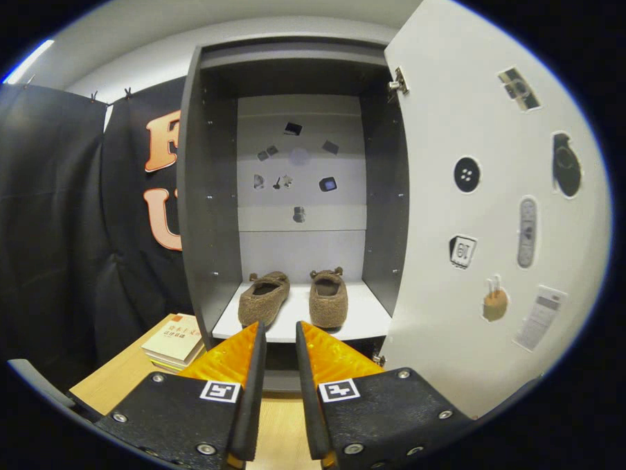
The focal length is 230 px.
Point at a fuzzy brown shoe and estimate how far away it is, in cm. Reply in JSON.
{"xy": [326, 288], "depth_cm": 42.5}
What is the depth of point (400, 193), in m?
0.35
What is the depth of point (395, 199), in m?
0.37
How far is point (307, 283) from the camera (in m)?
0.58
